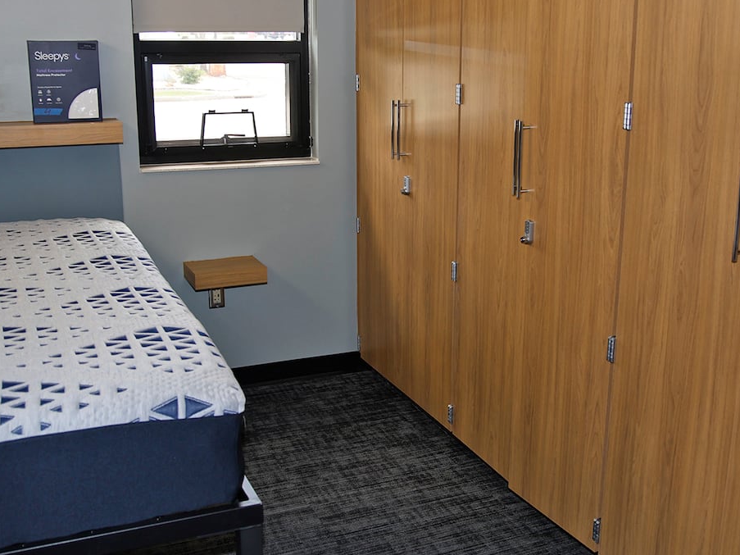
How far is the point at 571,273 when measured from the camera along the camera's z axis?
263 cm

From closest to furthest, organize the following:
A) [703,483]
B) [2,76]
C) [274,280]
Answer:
[703,483] < [2,76] < [274,280]

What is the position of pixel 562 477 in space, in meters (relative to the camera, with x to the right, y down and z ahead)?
(0.63, 0.65, 2.81)

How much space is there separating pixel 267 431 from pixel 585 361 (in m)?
1.59

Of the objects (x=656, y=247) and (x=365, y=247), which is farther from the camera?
(x=365, y=247)

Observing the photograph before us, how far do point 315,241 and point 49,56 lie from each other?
145 cm

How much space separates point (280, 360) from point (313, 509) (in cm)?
131

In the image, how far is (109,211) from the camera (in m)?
3.82

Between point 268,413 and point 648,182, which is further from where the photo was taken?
point 268,413

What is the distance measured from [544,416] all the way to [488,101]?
111cm

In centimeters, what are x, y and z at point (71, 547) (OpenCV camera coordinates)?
(-61, 55, 179)

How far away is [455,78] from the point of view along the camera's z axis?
321 cm

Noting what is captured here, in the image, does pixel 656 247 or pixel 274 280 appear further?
pixel 274 280

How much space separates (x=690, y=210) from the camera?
7.08 ft

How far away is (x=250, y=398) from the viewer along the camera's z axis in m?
4.07

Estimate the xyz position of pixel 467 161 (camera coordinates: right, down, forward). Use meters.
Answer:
(0.36, -0.43, 3.18)

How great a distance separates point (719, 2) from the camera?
2014 millimetres

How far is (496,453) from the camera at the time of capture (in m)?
3.21

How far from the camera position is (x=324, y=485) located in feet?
10.6

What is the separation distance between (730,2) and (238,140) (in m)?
2.59

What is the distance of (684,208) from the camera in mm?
2174

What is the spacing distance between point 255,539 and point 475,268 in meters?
1.57

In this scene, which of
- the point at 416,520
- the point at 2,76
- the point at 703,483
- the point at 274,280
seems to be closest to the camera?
the point at 703,483
